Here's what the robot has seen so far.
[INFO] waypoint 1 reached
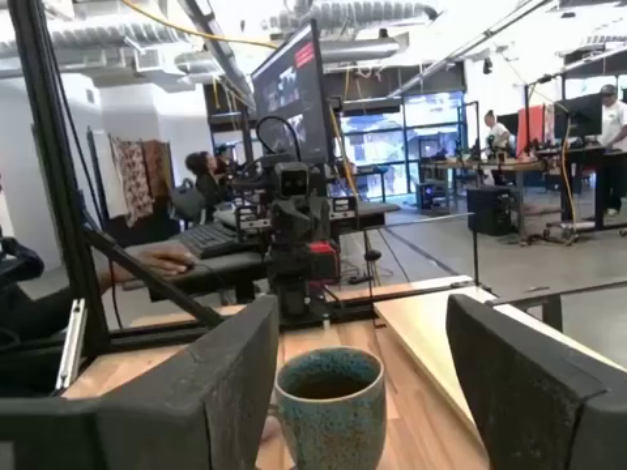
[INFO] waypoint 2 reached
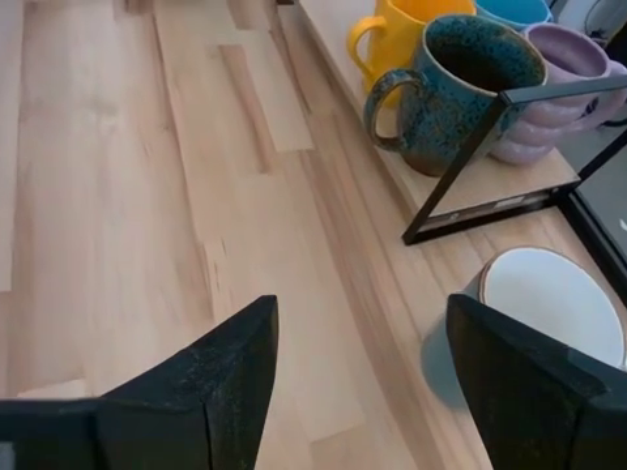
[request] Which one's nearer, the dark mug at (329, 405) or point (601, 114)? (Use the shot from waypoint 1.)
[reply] The dark mug at (329, 405)
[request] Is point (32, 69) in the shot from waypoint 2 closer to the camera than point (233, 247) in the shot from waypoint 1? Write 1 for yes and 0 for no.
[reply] 1
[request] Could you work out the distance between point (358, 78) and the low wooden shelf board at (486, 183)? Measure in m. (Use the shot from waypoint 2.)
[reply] 0.18 m
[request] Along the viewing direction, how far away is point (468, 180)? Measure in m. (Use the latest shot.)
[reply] 0.40 m
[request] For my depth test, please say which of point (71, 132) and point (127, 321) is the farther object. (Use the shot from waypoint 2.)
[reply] Point (71, 132)
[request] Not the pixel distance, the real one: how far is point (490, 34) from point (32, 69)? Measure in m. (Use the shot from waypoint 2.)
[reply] 0.45 m
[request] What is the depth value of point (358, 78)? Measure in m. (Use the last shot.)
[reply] 0.46 m
